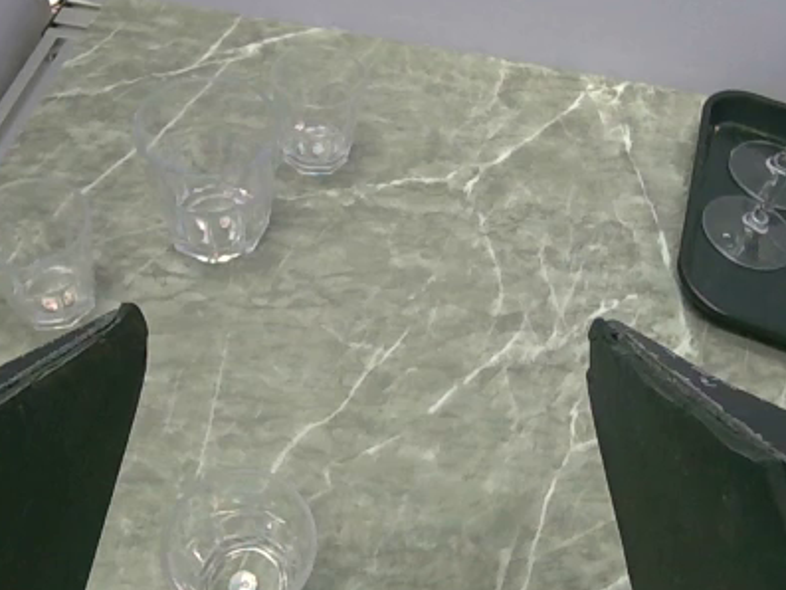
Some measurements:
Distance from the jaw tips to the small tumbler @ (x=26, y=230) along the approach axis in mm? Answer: 232 mm
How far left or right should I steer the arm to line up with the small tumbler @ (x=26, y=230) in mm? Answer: 231 mm to the left
